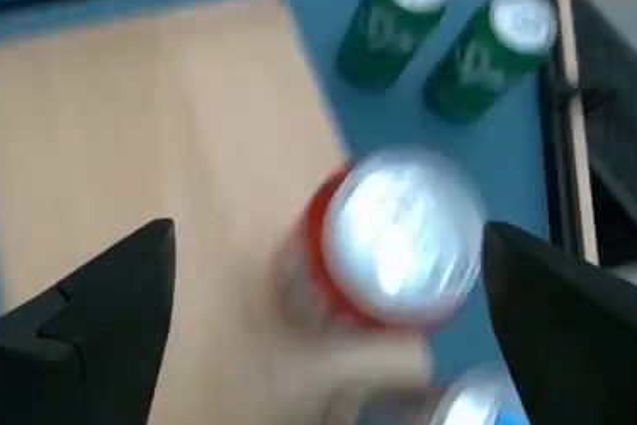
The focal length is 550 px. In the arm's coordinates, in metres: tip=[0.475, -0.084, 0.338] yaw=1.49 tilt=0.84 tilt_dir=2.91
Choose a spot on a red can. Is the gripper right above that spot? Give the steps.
Red can: pixel (388, 252)
Going straight down, the gripper lands at: (240, 356)
Error right in the image ≈ 0.036 m
Error up in the image ≈ 0.020 m
Image right, in the arm's axes = (cos(yaw), sin(yaw)) = (cos(1.49), sin(1.49)) = (0.081, 0.997)
Image up, in the arm's axes = (-sin(yaw), cos(yaw)) = (-0.997, 0.081)
Move = error right · image right + error up · image up = 0.036 · (0.081, 0.997) + 0.020 · (-0.997, 0.081) = (-0.017, 0.038) m
Goal = tip + move = (0.475, -0.084) + (-0.017, 0.038) = (0.458, -0.046) m
Distance to move = √((-0.017)² + 0.038²) = 0.042 m
Lined up (within 0.02 m)? 0.042 ≥ 0.02, so no
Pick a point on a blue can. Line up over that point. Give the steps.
Blue can: pixel (456, 413)
Going straight down, the gripper lands at: (240, 356)
Error right in the image ≈ 0.048 m
Error up in the image ≈ -0.029 m
Image right, in the arm's axes = (cos(yaw), sin(yaw)) = (cos(1.49), sin(1.49)) = (0.081, 0.997)
Image up, in the arm's axes = (-sin(yaw), cos(yaw)) = (-0.997, 0.081)
Move = error right · image right + error up · image up = 0.048 · (0.081, 0.997) + (-0.029) · (-0.997, 0.081) = (0.033, 0.046) m
Goal = tip + move = (0.475, -0.084) + (0.033, 0.046) = (0.508, -0.038) m
Distance to move = √(0.033² + 0.046²) = 0.057 m
Lined up before moving (within 0.02 m)? 0.057 ≥ 0.02, so no
